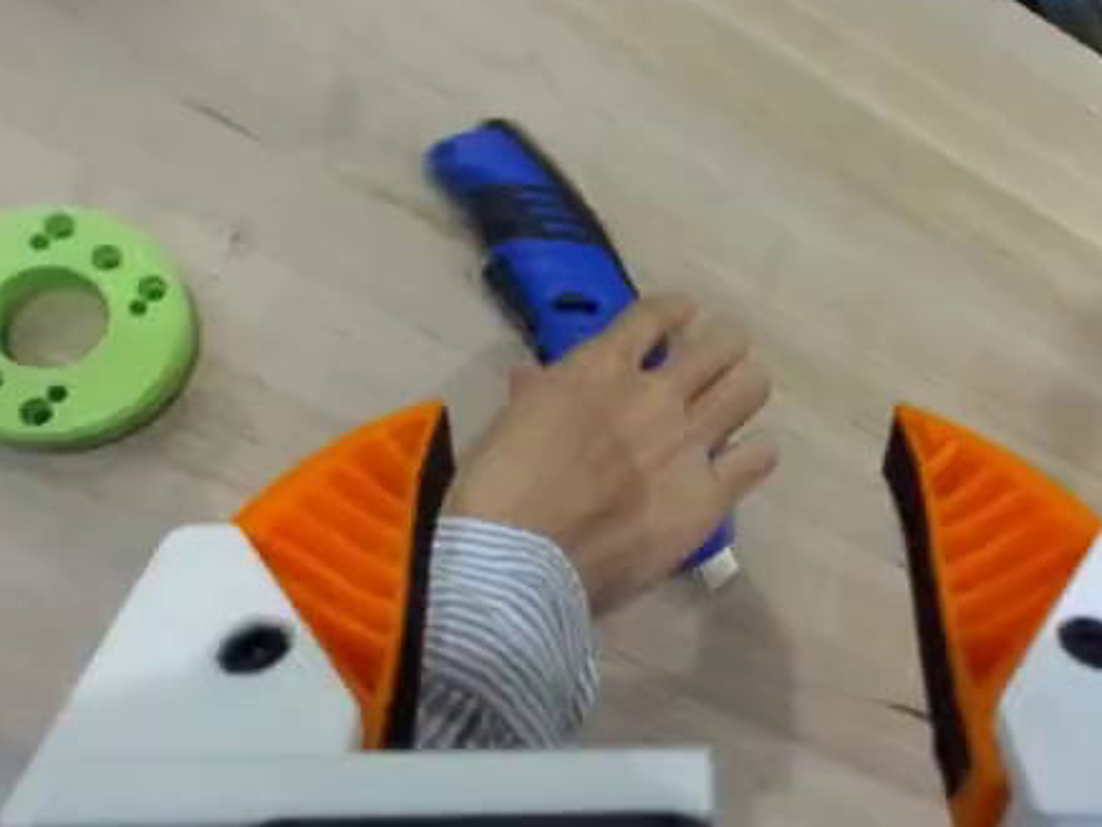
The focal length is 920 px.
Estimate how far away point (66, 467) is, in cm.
32.0
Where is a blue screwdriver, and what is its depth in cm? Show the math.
Position in the image: (530, 228)
Edges: (486, 259), (578, 197)
Span in pixels = √((578 - 486)² + (259 - 197)²) = 111 px
Real span ≈ 4.0 cm
Distance from the camera = focal length × real span / span in pixels = 920 × 4.0 / 111 = 33.2 cm
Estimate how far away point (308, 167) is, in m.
0.317
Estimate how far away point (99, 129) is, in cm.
29.3
